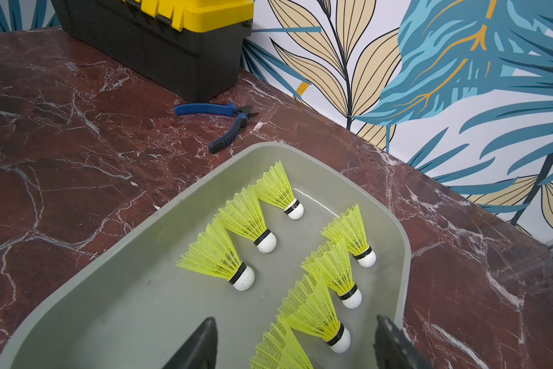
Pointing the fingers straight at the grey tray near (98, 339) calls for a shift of 7.0 inches left and 4.4 inches down.
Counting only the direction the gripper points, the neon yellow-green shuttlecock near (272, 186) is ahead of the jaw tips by 9.1 inches.
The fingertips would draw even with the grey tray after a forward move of 2.7 inches.
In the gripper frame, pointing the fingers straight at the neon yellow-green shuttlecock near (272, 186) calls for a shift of 1.4 inches left and 1.8 inches down.
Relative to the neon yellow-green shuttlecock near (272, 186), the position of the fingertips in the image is lower.
